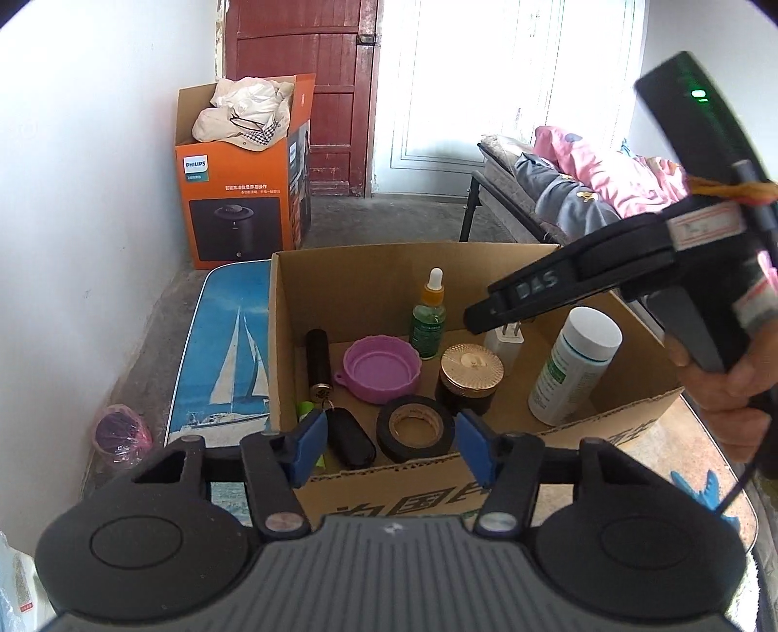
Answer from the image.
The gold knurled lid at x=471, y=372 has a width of 5.7 centimetres.
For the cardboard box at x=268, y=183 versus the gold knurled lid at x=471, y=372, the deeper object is the cardboard box.
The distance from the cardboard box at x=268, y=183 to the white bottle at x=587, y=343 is 115.8 centimetres.
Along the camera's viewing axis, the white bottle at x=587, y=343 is 25.8 centimetres out.
